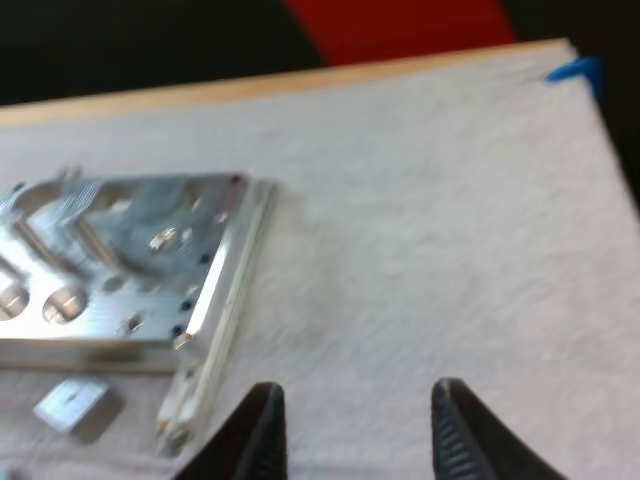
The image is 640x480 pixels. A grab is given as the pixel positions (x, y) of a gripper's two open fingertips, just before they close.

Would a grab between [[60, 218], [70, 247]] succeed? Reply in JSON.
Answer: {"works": false, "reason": "finger_hits_object"}

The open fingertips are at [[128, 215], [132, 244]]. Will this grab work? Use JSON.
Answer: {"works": false, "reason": "misses"}

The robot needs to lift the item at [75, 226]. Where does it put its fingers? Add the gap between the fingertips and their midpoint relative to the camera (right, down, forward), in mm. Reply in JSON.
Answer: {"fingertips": [[67, 253], [114, 236]], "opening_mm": 39, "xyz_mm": [-189, -4, 489]}

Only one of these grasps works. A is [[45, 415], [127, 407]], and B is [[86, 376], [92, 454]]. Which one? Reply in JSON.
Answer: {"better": "A", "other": "blocked"}

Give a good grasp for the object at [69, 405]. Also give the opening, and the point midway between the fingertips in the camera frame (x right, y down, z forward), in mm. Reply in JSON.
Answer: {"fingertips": [[40, 419], [98, 446]], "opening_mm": 60, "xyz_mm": [-189, 134, 449]}

